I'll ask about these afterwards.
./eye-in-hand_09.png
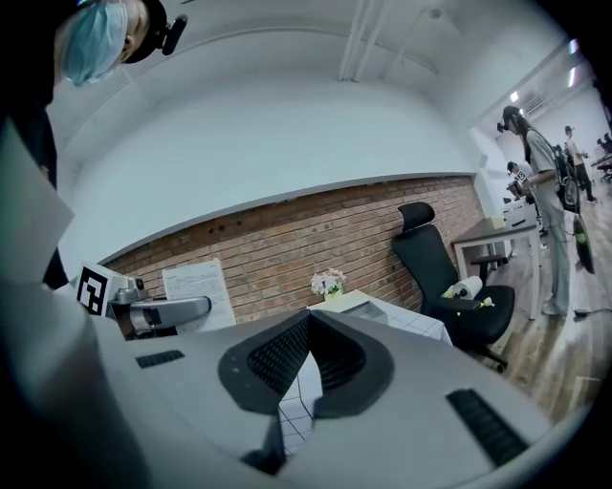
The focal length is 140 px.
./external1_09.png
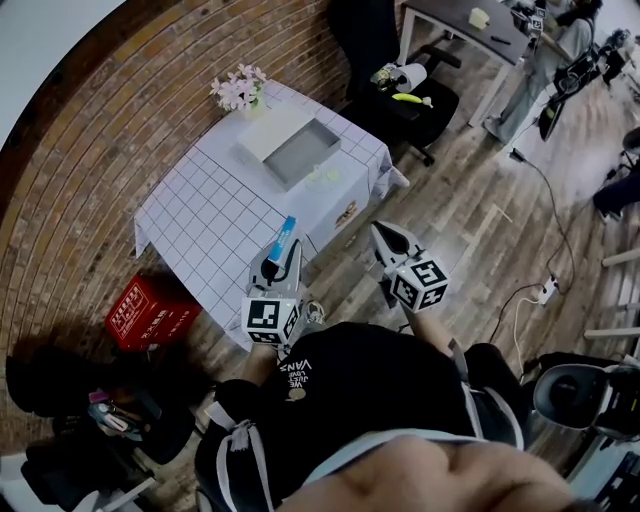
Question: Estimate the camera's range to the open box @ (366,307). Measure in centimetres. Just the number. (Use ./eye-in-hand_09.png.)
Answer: 52

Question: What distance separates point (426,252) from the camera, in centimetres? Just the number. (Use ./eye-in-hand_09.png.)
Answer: 86

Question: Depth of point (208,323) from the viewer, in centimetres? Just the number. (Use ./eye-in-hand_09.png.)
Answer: 16

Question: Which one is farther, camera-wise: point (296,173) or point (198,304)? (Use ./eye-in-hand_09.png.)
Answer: point (296,173)

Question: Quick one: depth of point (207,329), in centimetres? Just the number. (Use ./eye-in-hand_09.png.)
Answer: 16

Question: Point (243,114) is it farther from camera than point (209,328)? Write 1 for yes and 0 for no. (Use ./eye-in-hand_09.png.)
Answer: 1

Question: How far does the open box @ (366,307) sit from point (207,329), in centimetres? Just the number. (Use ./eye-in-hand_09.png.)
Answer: 54

